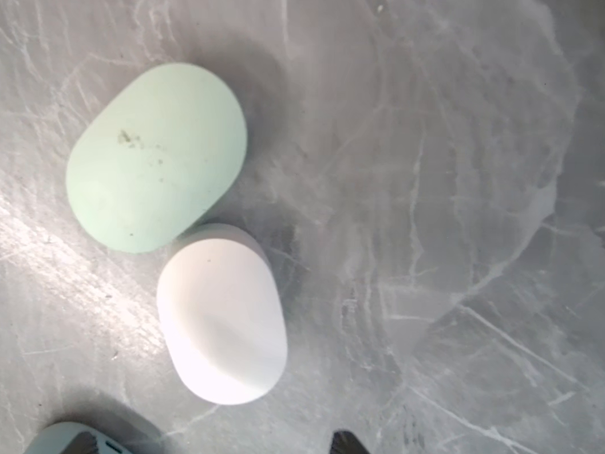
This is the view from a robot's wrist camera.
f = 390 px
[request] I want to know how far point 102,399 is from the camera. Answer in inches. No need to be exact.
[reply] Somewhere near 6 inches.
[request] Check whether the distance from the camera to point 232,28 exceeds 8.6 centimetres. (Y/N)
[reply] Y
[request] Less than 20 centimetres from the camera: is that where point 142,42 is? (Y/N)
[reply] Y
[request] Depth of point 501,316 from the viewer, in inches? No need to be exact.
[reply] It's roughly 7 inches from the lens.
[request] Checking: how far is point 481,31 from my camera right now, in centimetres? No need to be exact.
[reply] Around 14 centimetres.
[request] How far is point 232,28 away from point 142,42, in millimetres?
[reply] Around 30 millimetres.
